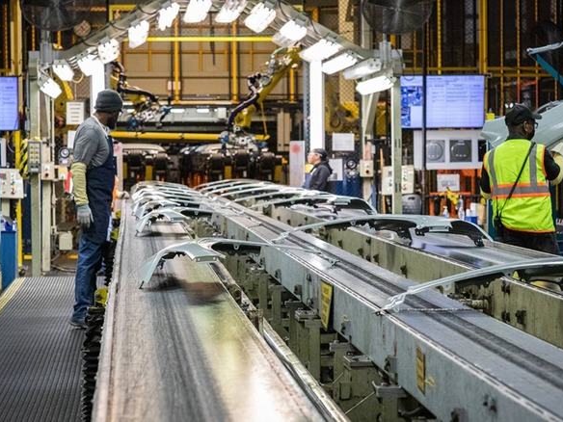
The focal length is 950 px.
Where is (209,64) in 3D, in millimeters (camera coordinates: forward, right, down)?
(25965, -1954, -4002)

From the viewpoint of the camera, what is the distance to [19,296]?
863 centimetres

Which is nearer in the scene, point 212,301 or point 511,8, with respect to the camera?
point 212,301

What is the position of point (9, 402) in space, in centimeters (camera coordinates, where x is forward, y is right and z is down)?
(489, -139, 98)

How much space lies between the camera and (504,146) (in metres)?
5.82

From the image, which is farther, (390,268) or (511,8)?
(511,8)

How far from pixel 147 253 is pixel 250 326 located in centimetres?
187

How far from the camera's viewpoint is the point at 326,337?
12.3 ft

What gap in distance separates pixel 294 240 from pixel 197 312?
230 centimetres

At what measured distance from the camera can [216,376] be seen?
2.12 metres

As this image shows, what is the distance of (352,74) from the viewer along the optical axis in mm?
11175

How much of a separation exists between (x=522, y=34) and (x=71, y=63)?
31.4 feet

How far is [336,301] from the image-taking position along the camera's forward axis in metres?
3.37

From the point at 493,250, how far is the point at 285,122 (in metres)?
16.0

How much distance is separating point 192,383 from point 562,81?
26.1ft

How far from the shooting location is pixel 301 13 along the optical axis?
10.2 meters

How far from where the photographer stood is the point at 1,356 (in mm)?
5984

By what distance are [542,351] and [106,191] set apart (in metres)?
4.90

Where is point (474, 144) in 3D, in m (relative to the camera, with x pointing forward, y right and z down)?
(12.20, 2.49, -0.86)

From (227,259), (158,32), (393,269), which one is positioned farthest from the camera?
(158,32)

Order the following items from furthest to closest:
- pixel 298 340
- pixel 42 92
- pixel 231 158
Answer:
1. pixel 231 158
2. pixel 42 92
3. pixel 298 340

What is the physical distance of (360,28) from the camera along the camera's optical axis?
1268 cm

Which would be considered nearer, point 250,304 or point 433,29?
point 250,304
